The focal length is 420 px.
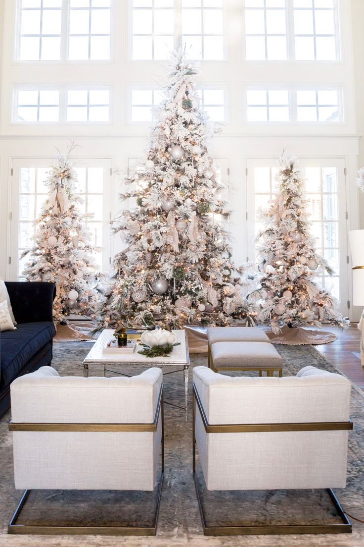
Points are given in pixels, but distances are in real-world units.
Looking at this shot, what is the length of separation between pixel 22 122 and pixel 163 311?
4.08 meters

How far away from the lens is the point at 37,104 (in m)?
6.92

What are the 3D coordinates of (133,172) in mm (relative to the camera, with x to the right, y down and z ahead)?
(-612, -1284, 5363)

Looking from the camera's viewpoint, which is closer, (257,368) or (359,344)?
(257,368)

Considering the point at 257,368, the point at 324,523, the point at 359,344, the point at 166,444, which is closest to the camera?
the point at 324,523

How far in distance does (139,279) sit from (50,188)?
203cm

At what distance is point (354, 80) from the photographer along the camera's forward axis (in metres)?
6.84

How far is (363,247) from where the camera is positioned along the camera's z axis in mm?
1716

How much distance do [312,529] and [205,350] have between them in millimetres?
3132

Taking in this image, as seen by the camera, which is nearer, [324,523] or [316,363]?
[324,523]

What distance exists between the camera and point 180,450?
102 inches

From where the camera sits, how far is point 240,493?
2.11 m

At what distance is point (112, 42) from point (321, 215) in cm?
439

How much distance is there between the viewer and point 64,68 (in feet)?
22.5

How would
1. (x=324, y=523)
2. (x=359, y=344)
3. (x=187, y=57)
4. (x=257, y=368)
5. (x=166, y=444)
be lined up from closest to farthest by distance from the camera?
1. (x=324, y=523)
2. (x=166, y=444)
3. (x=257, y=368)
4. (x=359, y=344)
5. (x=187, y=57)

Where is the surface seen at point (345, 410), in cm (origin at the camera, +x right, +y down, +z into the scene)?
(70, 59, 181)

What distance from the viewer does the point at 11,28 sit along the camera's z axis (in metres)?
6.86

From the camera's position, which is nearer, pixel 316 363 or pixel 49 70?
pixel 316 363

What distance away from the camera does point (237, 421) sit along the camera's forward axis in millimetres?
1792

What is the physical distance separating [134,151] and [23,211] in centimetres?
202

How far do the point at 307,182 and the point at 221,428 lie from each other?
18.9 ft

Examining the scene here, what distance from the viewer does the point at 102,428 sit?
1.79 meters

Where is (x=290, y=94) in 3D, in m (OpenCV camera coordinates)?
(1.77, -2.92, 6.92)
